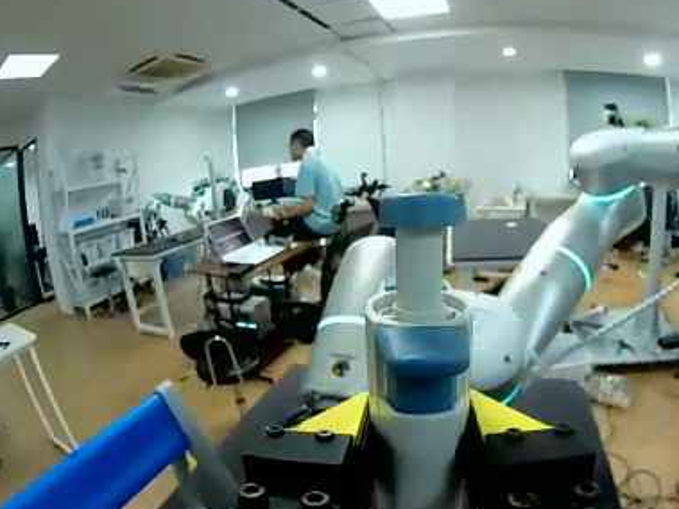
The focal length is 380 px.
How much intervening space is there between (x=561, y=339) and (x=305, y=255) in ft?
6.050

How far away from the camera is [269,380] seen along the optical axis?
7.424 feet

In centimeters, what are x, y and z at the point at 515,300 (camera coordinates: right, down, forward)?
(21.1, 5.7, 42.4)

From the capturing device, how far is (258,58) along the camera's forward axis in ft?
13.018

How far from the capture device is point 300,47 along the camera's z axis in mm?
3770

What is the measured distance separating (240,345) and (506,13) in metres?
3.431

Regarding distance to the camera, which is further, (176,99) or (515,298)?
(176,99)

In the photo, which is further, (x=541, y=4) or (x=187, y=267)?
(x=187, y=267)

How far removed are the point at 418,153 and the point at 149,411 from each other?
17.161 ft

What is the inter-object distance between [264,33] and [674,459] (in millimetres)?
4358

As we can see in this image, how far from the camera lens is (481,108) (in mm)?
4724

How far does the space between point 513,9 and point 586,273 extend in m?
3.371

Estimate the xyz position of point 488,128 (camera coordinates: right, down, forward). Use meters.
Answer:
(1.996, -1.764, 4.753)

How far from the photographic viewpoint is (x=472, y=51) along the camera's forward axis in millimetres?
3763

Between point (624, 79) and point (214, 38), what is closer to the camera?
point (214, 38)

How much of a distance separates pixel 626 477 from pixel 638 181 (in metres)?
1.378

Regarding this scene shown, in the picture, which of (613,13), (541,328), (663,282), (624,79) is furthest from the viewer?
(624,79)

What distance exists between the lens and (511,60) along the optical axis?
13.250ft

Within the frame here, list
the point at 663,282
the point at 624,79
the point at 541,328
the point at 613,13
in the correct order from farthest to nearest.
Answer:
1. the point at 624,79
2. the point at 663,282
3. the point at 613,13
4. the point at 541,328

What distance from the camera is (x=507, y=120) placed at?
4.630 meters

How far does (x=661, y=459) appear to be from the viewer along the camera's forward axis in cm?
100.7

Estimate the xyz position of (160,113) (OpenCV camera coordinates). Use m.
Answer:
(-2.749, -2.023, 4.948)

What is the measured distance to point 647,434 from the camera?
1.180 meters
